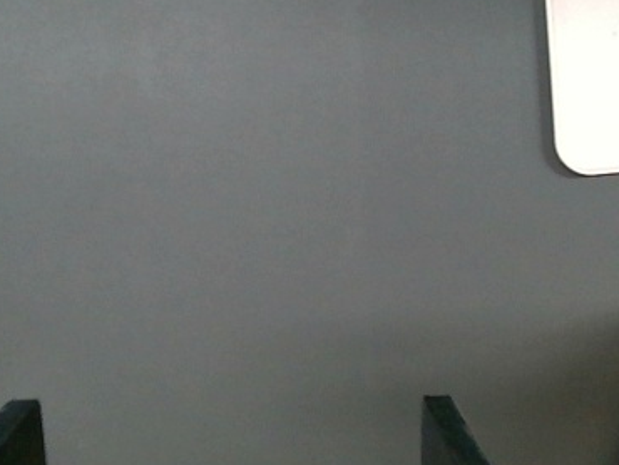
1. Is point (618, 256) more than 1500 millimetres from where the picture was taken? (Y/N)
N
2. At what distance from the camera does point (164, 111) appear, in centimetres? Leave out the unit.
63.4
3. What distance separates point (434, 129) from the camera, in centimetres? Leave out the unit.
64.7
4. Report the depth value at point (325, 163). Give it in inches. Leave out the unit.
25.5
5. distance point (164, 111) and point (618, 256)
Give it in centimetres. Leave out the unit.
47.9
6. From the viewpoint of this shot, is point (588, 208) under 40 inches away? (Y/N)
Y
